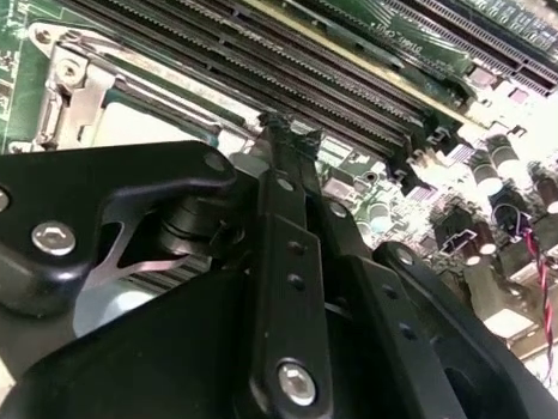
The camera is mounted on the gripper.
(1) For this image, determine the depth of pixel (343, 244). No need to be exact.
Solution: ~110 millimetres
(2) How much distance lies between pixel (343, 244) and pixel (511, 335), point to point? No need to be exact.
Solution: ~124 millimetres
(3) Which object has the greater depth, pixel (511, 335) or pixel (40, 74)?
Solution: pixel (511, 335)
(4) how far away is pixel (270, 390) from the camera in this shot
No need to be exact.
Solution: ~61 millimetres
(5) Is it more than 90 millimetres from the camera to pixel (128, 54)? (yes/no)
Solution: yes
